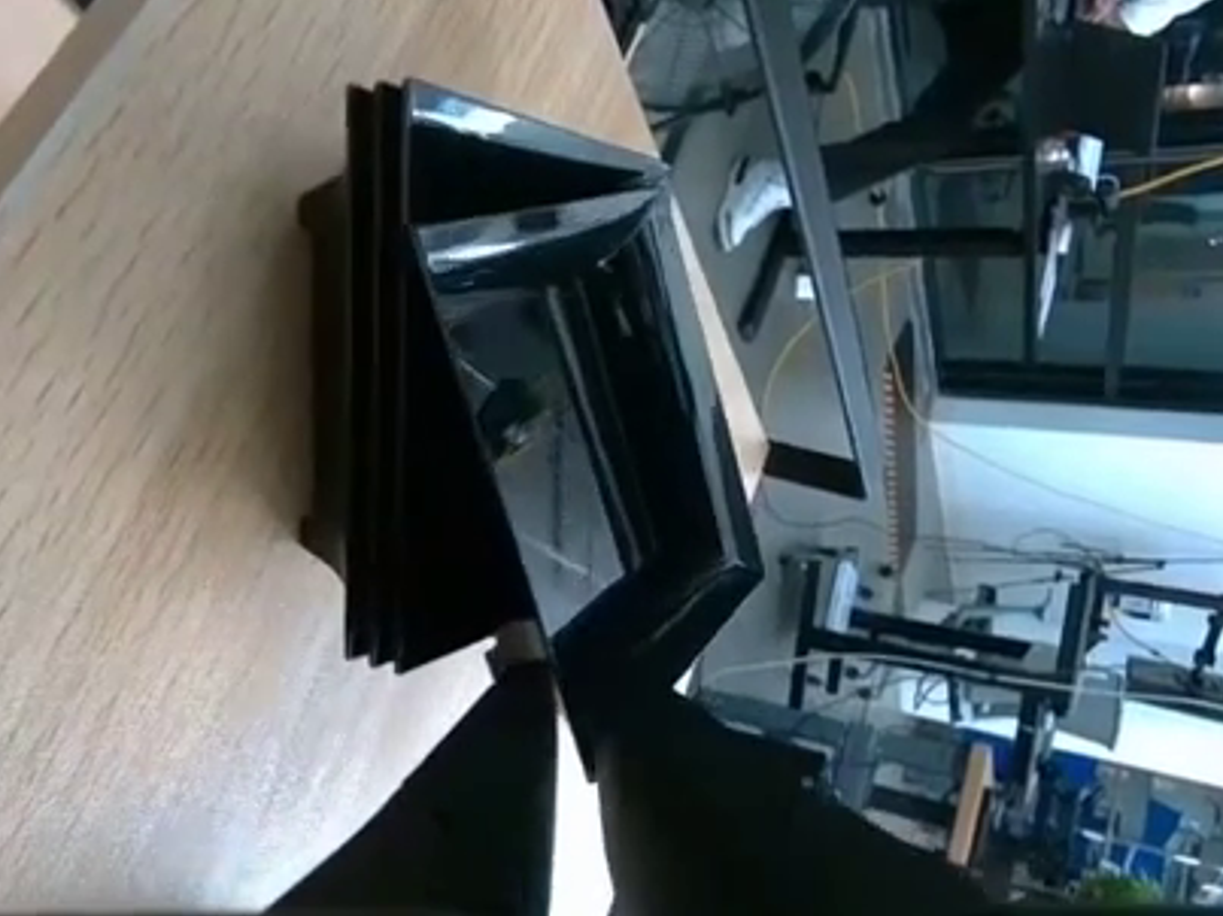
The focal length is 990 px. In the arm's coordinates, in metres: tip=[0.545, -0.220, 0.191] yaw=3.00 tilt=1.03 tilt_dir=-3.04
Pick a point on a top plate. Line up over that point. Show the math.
Top plate: at (572, 362)
Where the gripper would land: (340, 647)
Offset right in the image ≈ 0.030 m
Offset up in the image ≈ 0.037 m
Image right, in the arm's axes = (cos(yaw), sin(yaw)) = (cos(3.00), sin(3.00)) = (-0.990, 0.141)
Image up, in the arm's axes = (-sin(yaw), cos(yaw)) = (-0.141, -0.990)
Move = offset right · image right + offset up · image up = 0.030 · (-0.990, 0.141) + 0.037 · (-0.141, -0.990) = (-0.035, -0.032) m
Target = tip + move = (0.545, -0.220) + (-0.035, -0.032) = (0.510, -0.252) m
Distance to move = √((-0.035)² + (-0.032)²) = 0.047 m
Lined up before moving (within 0.02 m)? 0.047 ≥ 0.02, so no
